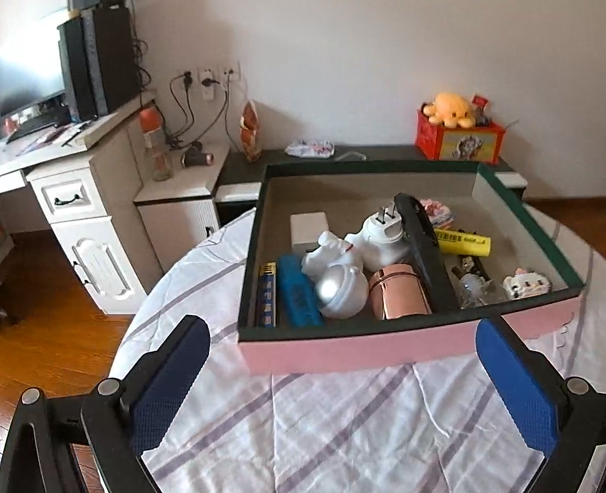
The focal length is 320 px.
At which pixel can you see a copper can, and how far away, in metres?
[397,299], 0.230 metres

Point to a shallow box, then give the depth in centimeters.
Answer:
(400, 351), 21.6 centimeters

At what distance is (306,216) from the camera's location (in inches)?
13.44

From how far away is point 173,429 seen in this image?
0.193 meters

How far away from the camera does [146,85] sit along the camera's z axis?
1093 millimetres

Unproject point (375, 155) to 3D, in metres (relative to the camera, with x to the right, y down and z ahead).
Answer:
(0.282, -0.355, 1.216)

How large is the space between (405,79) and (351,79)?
22.1cm

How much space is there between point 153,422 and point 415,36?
4.442 ft

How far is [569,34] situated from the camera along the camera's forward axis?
89.5 cm

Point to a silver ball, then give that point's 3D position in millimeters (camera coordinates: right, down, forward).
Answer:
(342,296), at (29, 37, 238)

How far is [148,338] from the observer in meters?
0.257

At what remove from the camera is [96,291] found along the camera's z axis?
106.8cm

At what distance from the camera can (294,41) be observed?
1.031m

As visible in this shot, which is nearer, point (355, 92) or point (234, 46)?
point (234, 46)

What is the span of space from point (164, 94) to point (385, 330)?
4.225 ft

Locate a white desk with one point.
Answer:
(59, 189)

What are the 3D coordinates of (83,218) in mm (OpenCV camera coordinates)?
(-698, -72, 852)

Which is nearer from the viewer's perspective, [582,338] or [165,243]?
[582,338]

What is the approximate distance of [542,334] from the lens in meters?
0.223

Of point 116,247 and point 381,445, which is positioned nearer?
point 381,445

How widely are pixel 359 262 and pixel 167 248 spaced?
1.050m

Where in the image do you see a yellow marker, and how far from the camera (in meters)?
(462, 240), 0.291 meters

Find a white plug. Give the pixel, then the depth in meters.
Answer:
(381, 236), 0.273 meters
